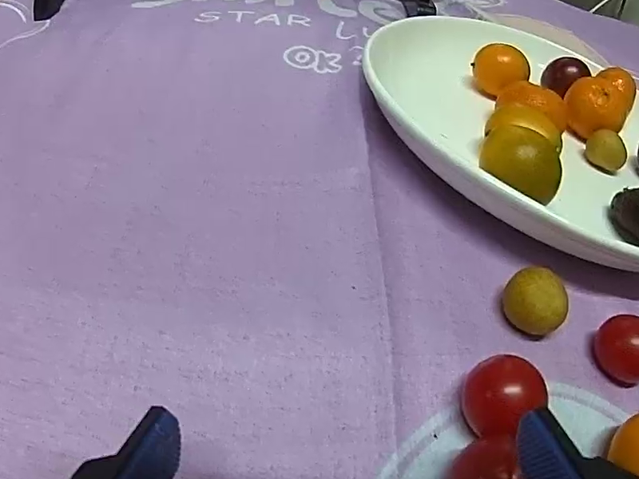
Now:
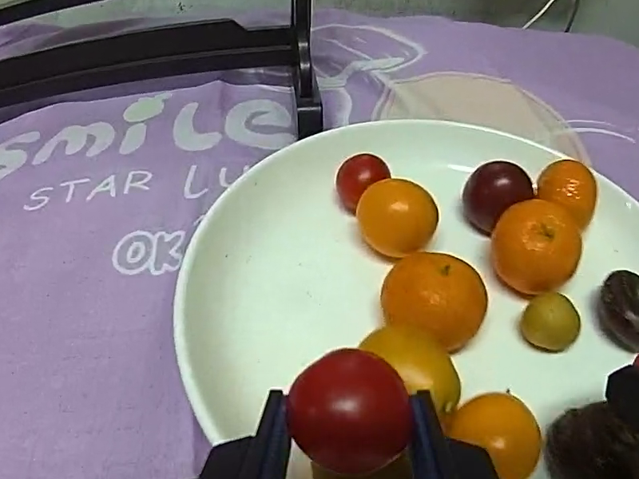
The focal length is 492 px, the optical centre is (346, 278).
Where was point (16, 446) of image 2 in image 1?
[199, 144]
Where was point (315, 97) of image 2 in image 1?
[431, 4]
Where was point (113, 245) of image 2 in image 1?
[283, 50]
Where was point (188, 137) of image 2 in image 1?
[331, 7]
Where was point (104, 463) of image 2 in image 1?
[287, 159]
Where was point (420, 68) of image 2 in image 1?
[503, 10]
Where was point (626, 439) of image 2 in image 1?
out of view
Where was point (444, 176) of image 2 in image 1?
hidden
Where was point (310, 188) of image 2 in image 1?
[437, 45]
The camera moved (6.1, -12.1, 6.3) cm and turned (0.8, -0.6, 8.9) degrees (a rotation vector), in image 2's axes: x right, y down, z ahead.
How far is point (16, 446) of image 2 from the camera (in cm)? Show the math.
Match in image 1: (199, 144)
Lens distortion: too large to triangulate
Depth by eye: about 16.4 cm
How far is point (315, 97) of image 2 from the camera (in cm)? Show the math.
Match in image 1: (431, 4)
Lens distortion: too large to triangulate
Depth by eye: about 31.7 cm
